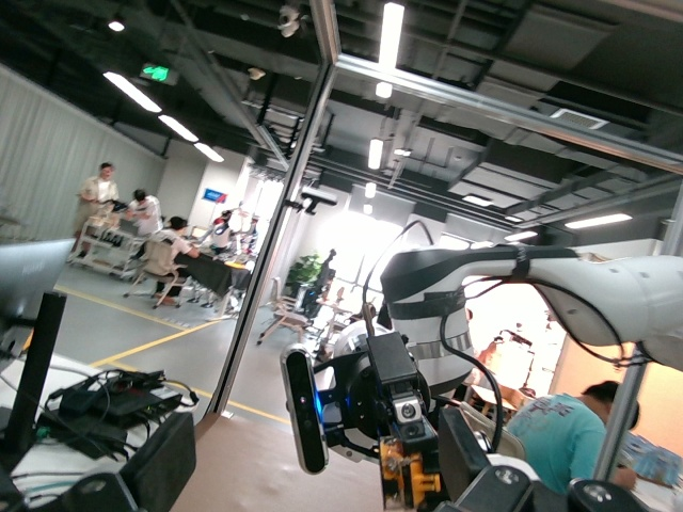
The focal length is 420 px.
[INFO] point 566,288 z distance from camera (millimeters): 547
[INFO] point 175,398 farther than point 300,434 by (millimeters): 839
[INFO] point 630,398 to point 331,40 dist (millimeters): 1397
[INFO] farther object (point 630,398 | point 448,349): point 630,398
[INFO] nearest to cam (point 388,466|point 331,40): point 388,466
[INFO] point 448,349–point 300,434 distance (millimeters): 234
